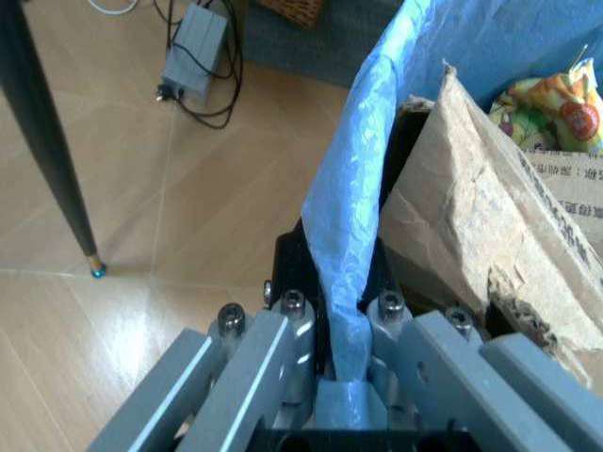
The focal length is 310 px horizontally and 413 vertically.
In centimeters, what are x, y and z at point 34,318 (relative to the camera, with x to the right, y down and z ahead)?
(-61.2, 15.4, 69.1)

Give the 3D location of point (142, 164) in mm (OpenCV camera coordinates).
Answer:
(-447, -137, 856)

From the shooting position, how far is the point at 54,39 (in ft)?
2.927

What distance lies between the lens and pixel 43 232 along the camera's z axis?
74.6 cm

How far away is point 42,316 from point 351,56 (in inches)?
41.17

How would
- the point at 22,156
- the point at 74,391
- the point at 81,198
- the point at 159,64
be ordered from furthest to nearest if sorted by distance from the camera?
the point at 159,64 → the point at 22,156 → the point at 74,391 → the point at 81,198

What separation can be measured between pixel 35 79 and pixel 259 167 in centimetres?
61.8

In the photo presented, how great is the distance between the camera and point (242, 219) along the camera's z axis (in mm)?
886

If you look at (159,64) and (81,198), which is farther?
(159,64)

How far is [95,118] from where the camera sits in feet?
2.820

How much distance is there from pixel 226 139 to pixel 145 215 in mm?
289

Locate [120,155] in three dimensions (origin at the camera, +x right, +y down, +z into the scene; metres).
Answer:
(-0.507, -0.154, 0.847)

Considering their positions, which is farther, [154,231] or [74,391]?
[154,231]

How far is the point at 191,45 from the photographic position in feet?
3.126

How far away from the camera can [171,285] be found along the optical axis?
78.7cm

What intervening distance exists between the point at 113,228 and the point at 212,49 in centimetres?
50.9

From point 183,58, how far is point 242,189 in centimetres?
36.0

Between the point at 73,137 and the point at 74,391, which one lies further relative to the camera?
the point at 73,137

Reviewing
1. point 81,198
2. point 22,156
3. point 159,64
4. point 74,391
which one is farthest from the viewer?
point 159,64

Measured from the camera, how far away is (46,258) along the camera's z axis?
731mm

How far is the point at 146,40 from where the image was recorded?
3.179ft

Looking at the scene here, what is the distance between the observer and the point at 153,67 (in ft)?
3.119

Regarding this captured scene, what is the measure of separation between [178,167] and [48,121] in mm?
481
